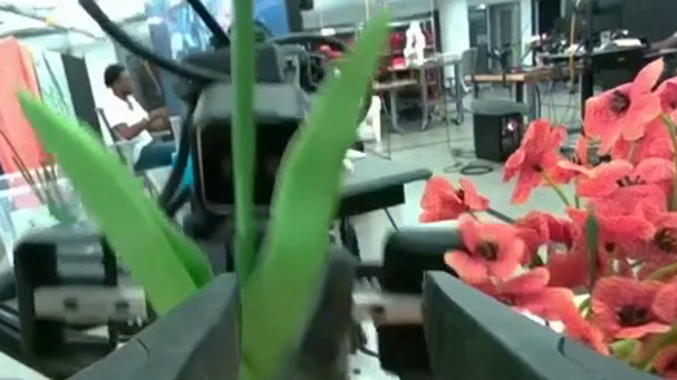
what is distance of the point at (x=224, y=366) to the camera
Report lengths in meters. 0.090m.
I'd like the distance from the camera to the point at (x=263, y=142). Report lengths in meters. 0.188m.
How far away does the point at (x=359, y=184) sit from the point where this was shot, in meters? 0.876m.
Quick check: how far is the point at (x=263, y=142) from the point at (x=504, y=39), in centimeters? 553.2cm.
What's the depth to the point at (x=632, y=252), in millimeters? 200mm.
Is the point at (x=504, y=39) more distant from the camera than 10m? No.
